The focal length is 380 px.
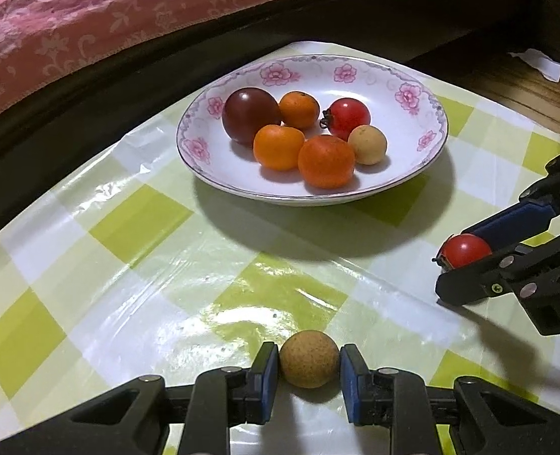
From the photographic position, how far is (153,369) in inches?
6.55

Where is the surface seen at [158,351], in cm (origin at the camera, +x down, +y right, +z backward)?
(6.0, -6.2, -17.3)

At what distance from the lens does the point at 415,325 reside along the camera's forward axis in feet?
0.558

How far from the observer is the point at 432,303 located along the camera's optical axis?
177mm

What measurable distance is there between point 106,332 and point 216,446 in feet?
0.479

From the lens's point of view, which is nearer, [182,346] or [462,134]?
[182,346]

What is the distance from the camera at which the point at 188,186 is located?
10.05 inches

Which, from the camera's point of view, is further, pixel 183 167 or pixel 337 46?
pixel 337 46

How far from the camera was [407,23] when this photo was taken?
53.4 centimetres

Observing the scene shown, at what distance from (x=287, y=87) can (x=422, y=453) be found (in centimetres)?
29.8

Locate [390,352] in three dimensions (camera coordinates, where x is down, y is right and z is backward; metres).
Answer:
(0.058, 0.052, -0.162)

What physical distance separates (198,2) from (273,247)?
0.256 meters

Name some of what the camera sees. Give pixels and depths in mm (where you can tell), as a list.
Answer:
- dark tomato [251, 114]: 244 mm
- red tomato [467, 251]: 165 mm
- white flowered plate [407, 172]
- tan longan [367, 145]: 228 mm
- pink quilt [105, 6]: 244 mm

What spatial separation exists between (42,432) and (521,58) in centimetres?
146.2

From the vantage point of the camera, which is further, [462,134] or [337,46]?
[337,46]

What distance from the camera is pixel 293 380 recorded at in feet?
0.479

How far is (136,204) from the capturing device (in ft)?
0.813

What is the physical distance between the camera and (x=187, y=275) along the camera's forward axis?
0.204 m
